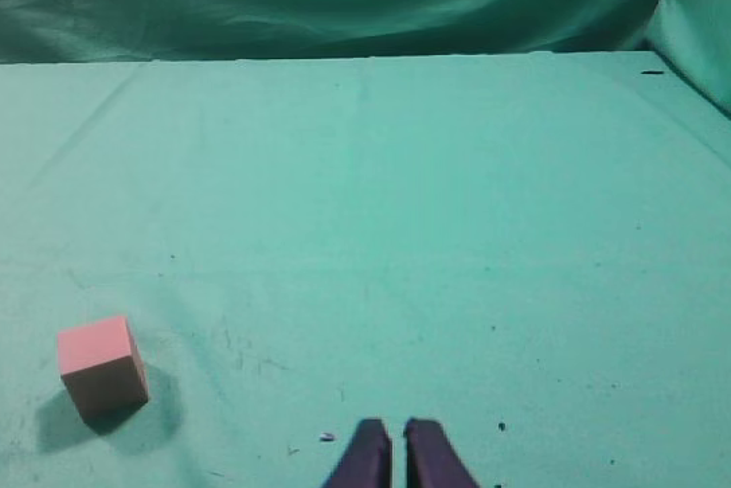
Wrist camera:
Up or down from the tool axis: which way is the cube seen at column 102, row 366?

down

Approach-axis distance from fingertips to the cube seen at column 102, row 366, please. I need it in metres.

0.153 metres

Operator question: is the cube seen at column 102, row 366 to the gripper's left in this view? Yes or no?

yes

